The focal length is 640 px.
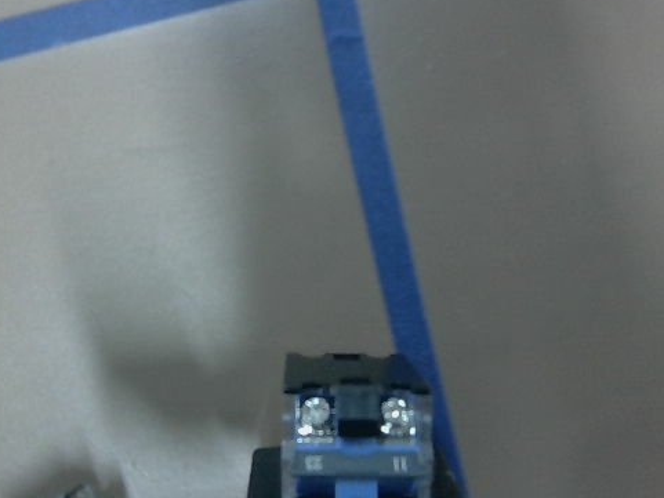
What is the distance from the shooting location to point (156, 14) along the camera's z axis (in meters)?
0.187

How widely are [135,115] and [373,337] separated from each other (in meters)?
0.100

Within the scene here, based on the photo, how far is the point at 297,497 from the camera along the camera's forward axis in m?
0.128

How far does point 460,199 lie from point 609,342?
6.6 centimetres

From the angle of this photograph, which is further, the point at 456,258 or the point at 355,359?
the point at 456,258

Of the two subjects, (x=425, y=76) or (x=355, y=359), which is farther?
(x=425, y=76)

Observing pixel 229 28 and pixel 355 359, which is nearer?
pixel 355 359

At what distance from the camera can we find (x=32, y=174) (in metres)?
0.189

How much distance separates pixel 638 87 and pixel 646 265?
0.180 feet

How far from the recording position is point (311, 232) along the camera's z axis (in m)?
0.198

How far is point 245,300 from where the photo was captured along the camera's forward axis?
19.8 cm

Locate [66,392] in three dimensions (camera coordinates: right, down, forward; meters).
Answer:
(-0.084, 0.045, 0.197)

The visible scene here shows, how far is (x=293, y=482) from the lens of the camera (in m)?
0.128

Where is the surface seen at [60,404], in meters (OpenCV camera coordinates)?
(-0.086, 0.050, 0.198)

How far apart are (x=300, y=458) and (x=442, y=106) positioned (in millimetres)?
116

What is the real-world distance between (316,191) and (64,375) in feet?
0.323

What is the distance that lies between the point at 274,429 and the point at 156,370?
0.138ft

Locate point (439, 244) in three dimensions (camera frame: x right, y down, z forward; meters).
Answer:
(0.033, -0.001, 0.200)

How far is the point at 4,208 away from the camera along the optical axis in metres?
0.190

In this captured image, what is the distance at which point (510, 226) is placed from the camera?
0.201 m

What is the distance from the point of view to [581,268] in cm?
20.4
